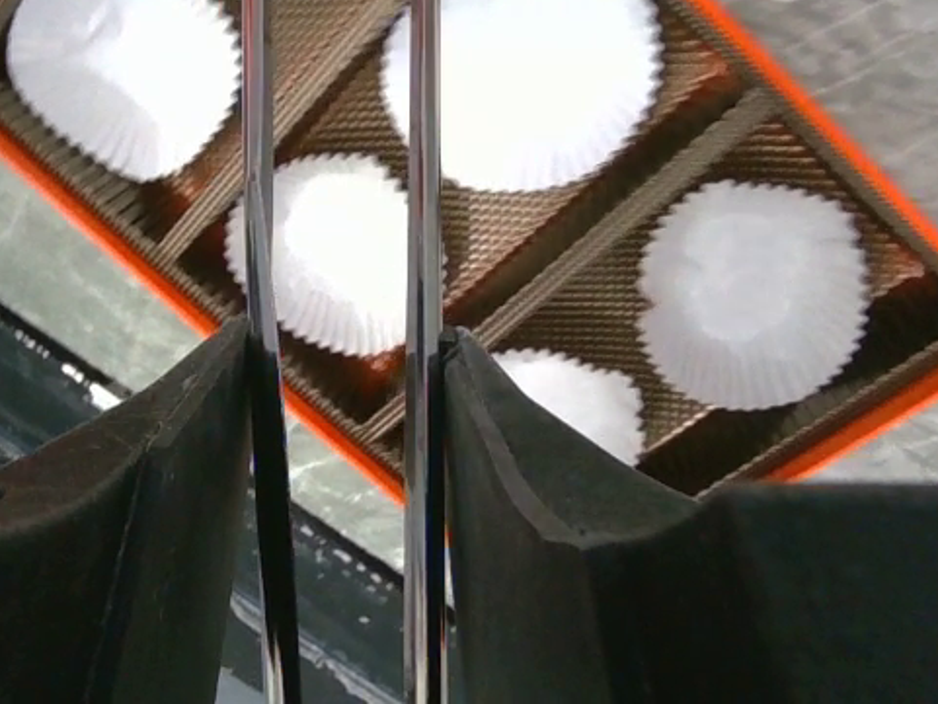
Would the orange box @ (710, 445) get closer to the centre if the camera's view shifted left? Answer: no
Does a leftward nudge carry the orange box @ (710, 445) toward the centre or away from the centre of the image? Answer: toward the centre
